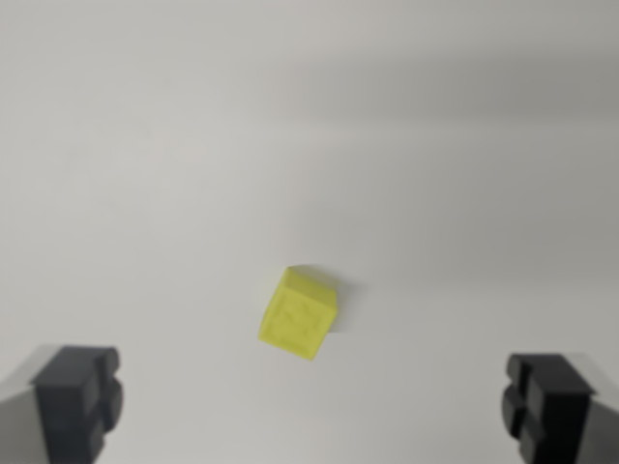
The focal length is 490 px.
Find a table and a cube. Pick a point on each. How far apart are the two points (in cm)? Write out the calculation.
Table: at (193, 144), depth ~ 44.1 cm
Cube: at (299, 314), depth ~ 42.7 cm
Offset in the image plane ~ 17.8 cm
Depth offset = 44.1 - 42.7 = 1.4 cm
Total distance = sqrt(offset in the image plane**2 + depth offset**2) = sqrt(17.8**2 + 1.4**2) = 17.9 cm
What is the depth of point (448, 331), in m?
0.484
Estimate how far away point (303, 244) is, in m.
0.463
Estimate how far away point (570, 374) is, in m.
0.097
